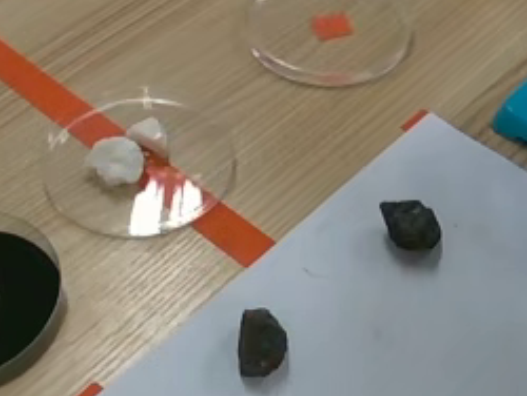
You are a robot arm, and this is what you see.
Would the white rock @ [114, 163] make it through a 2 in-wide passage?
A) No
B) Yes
B
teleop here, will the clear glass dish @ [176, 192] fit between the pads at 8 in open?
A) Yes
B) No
A
